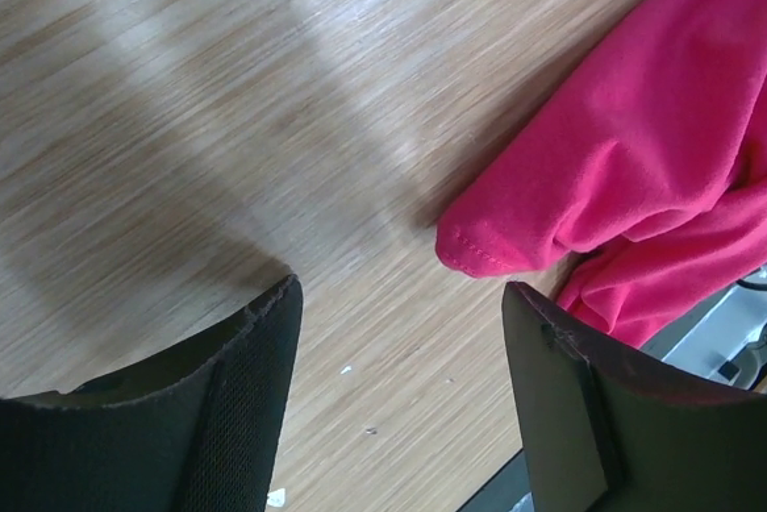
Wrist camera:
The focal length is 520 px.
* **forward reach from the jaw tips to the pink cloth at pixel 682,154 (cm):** 3.2
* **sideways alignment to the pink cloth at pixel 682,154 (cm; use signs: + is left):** -8.4
